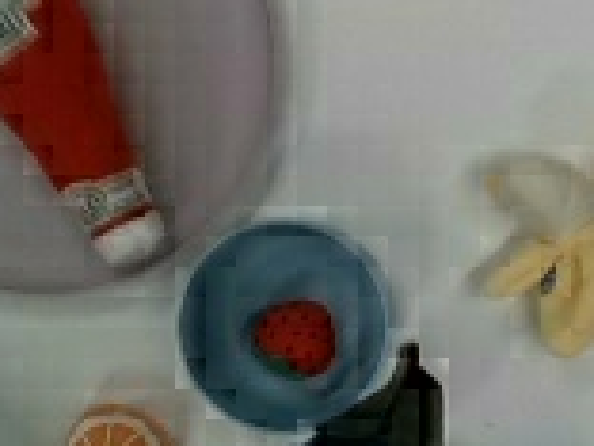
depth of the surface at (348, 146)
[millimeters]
619 millimeters
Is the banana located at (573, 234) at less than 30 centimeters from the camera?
no
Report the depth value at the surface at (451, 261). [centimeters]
61.2 centimeters
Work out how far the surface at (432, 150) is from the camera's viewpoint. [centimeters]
61.3 centimeters
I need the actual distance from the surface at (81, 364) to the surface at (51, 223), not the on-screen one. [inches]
2.9 inches
